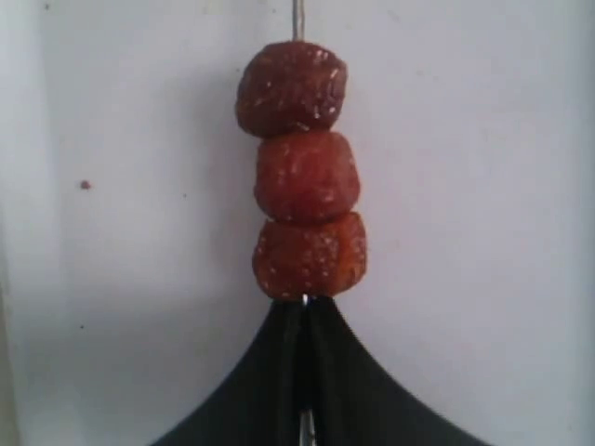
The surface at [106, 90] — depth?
Its depth is about 143 millimetres.
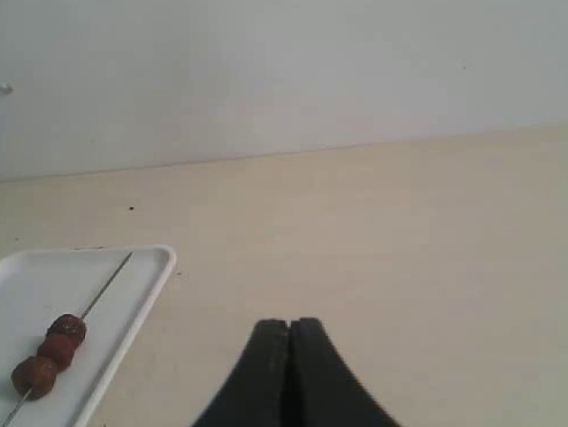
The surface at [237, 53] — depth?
Its depth is about 634 millimetres.
